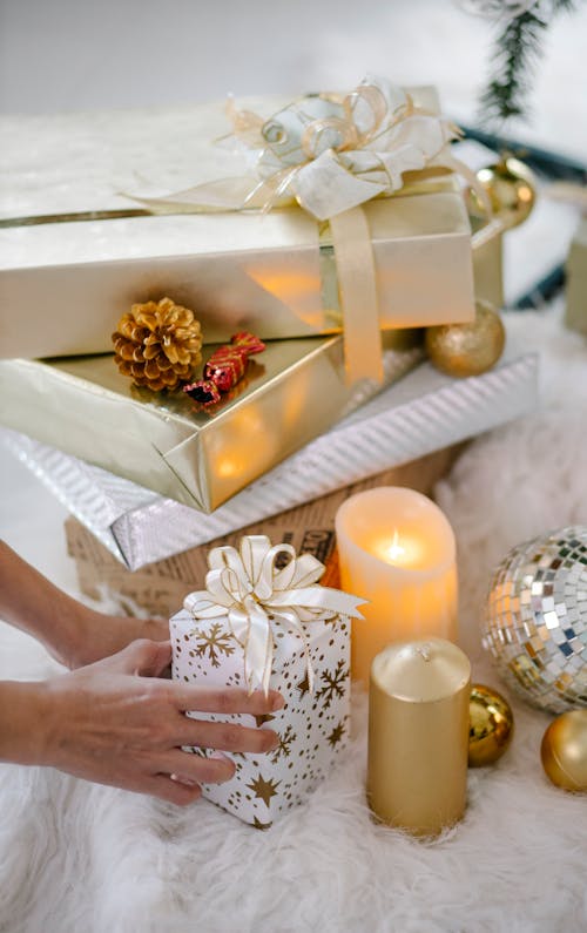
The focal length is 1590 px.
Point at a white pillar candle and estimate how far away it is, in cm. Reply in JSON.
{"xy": [397, 570], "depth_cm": 116.1}
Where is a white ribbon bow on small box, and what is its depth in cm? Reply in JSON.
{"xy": [265, 599], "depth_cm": 109.2}
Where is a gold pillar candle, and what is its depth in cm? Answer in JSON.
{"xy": [419, 735], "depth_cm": 106.8}
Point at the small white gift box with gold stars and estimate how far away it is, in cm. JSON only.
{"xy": [271, 655], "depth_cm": 106.5}
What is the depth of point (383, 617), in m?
1.186
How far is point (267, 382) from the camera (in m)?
1.236
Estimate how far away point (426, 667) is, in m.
1.064
